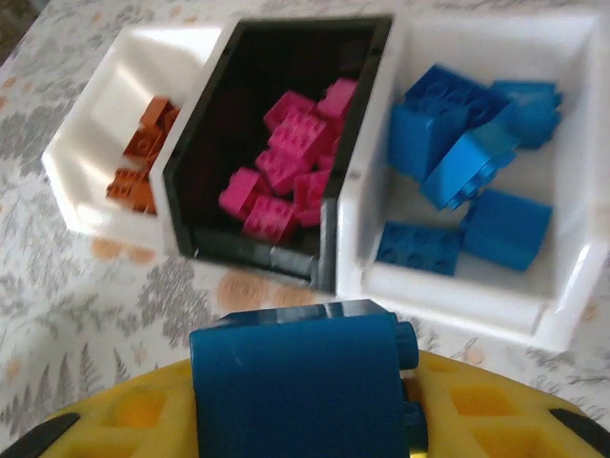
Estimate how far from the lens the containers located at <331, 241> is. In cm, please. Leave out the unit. 20.9
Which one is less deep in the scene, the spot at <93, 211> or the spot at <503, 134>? spot at <503, 134>
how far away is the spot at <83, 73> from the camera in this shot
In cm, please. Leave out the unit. 46.1
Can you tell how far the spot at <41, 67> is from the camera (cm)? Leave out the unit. 49.7
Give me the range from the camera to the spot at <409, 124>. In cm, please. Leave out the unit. 21.6
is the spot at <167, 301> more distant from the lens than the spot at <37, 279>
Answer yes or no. No.
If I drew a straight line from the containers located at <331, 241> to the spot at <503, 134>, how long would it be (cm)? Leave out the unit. 11.2
